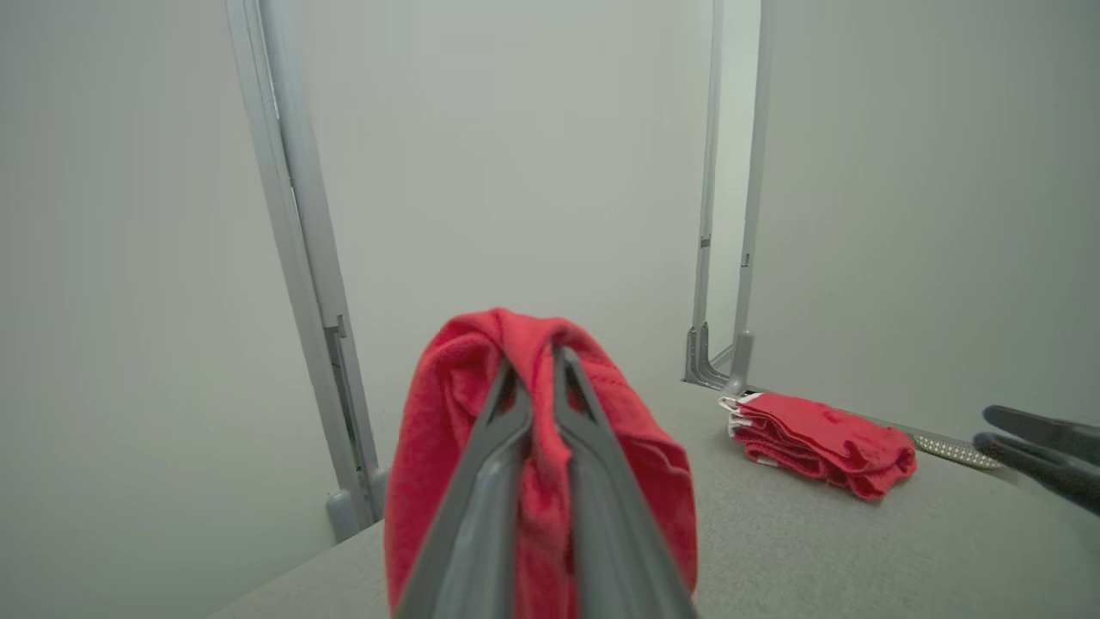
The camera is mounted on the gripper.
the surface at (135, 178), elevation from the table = 29.5 cm.
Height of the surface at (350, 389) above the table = 0.0 cm.
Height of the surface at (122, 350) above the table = 12.2 cm.
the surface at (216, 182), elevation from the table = 28.9 cm.
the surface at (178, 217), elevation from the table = 25.4 cm.
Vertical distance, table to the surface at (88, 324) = 15.6 cm.
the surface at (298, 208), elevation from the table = 25.7 cm.
